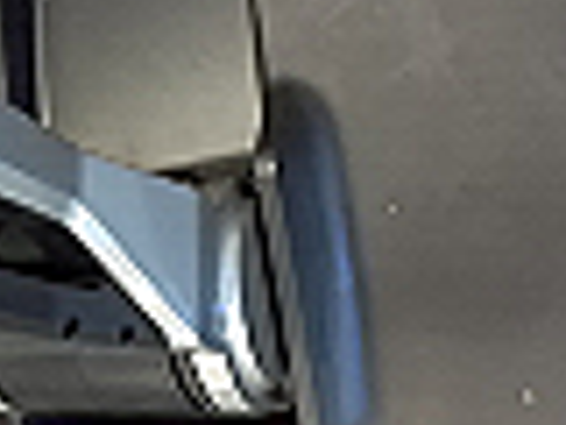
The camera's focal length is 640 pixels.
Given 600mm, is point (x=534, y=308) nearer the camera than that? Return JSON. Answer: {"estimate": true}
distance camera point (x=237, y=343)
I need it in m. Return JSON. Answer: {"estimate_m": 0.301}
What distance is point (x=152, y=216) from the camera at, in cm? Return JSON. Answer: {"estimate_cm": 27.7}
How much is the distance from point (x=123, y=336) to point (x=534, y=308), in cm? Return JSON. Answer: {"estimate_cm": 20.0}
